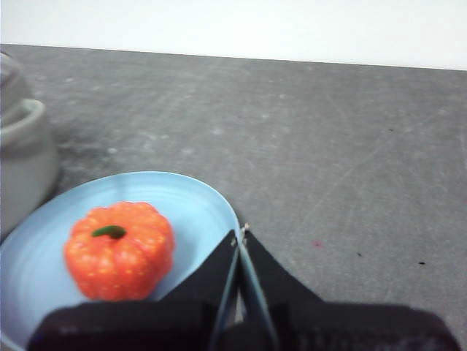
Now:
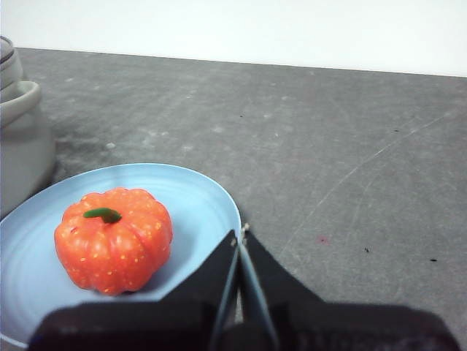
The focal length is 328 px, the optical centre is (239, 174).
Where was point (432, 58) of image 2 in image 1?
[429, 51]
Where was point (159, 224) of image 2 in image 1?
[162, 238]
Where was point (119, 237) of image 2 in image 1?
[124, 252]
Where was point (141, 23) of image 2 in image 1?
[138, 20]
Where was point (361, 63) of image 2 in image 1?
[359, 57]
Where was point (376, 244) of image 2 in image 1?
[368, 248]
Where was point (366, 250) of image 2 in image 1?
[359, 254]
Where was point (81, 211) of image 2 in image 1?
[87, 228]
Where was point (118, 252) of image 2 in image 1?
[124, 267]
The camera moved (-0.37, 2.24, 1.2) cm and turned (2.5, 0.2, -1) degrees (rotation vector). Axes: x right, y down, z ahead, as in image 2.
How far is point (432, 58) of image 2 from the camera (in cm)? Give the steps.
Same point in image 1: (429, 51)
Lens distortion: small
With the camera's turn undone = (429, 51) rotated by (-2.5, -0.2, 1) degrees = (427, 71)
Shift in y = 71 - 58 = 13 px
Pixels from centre = 71 - 174 = -103 px
Depth = (focal length · move down - pixels from centre · move ahead) / shift = (328 · 2.24 - (-103) · 1.2) / 13 = (734.72 - (-123.6)) / 13 = 858.32 / 13 = 66.0 cm
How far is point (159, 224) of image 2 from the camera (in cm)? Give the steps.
Same point in image 1: (162, 238)
Lens distortion: small
With the camera's turn undone = (162, 238) rotated by (-2.5, -0.2, 1) degrees = (159, 252)
Shift in y = 252 - 224 = 28 px
Pixels from centre = 252 - 174 = 78 px
Depth = (focal length · move down - pixels from centre · move ahead) / shift = (328 · 2.24 - 78 · 1.2) / 28 = (734.72 - 93.6) / 28 = 641.12 / 28 = 22.9 cm
